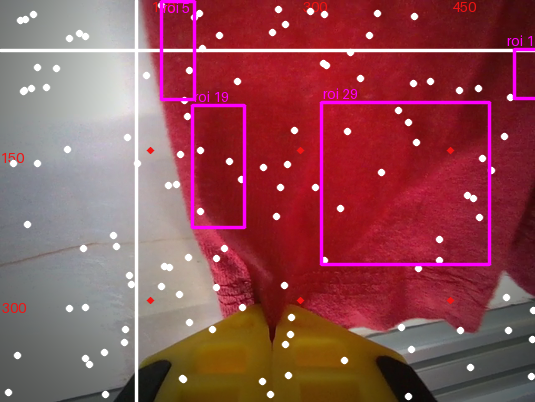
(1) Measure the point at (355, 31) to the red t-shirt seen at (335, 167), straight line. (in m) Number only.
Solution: 0.031
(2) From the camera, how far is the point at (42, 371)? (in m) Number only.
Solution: 0.094
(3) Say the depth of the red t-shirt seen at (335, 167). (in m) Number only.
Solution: 0.083
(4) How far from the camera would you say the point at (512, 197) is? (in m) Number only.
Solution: 0.097
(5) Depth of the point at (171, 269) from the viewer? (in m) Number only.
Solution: 0.088
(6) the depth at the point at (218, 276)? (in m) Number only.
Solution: 0.089
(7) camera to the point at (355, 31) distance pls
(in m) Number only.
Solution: 0.067
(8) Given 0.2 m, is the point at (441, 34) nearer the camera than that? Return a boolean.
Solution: true
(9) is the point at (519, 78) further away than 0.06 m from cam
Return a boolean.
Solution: true
